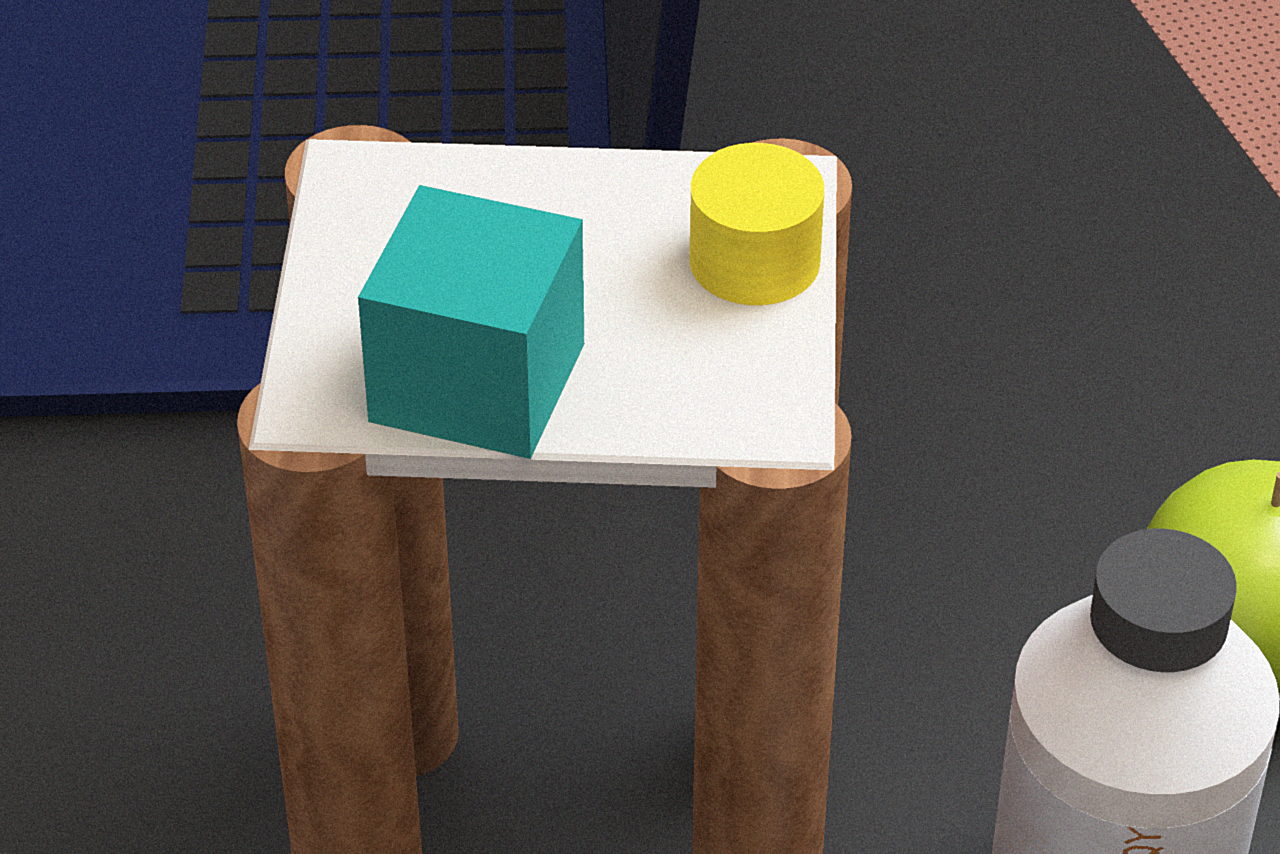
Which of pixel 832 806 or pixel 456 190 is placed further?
pixel 832 806

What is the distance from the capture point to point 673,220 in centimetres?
66.6

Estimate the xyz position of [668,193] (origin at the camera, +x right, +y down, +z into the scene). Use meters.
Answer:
(0.006, -0.049, 0.672)

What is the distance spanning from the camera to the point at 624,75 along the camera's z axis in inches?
35.64

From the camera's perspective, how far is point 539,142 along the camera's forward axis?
0.954 meters

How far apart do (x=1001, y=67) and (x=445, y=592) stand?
1.047 ft

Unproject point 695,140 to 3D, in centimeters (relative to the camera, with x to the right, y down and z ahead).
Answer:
(1.7, -8.7, 97.5)

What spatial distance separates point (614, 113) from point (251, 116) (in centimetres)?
11.3

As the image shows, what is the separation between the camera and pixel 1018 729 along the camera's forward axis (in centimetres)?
71.5

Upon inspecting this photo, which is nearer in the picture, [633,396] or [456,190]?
[633,396]

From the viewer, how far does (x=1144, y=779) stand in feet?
2.276

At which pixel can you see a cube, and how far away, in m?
[473, 320], 0.596 m

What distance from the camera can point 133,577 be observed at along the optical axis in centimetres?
85.0

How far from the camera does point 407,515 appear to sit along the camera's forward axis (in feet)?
2.416

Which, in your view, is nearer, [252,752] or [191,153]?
[252,752]

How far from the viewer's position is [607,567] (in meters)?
0.853

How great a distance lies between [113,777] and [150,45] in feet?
0.908

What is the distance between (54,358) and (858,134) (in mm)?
255
